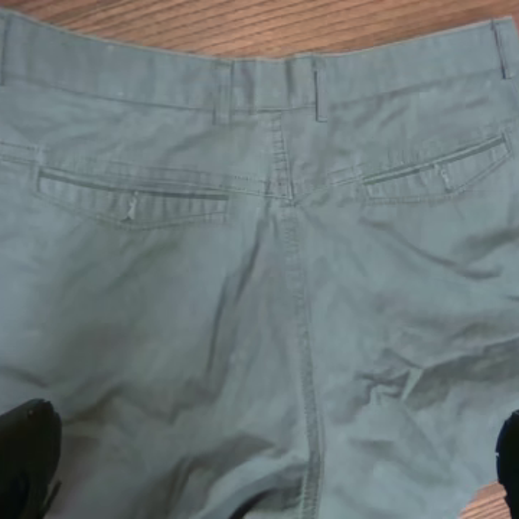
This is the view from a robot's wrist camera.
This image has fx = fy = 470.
1. If the gripper shifted slightly right, as seen from its camera, would its distance to the welt pocket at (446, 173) become smaller or larger?
smaller
2. To tap the welt pocket on the edge nearest to the gripper, which edge should the gripper aim for, left or right as seen by the camera?
left
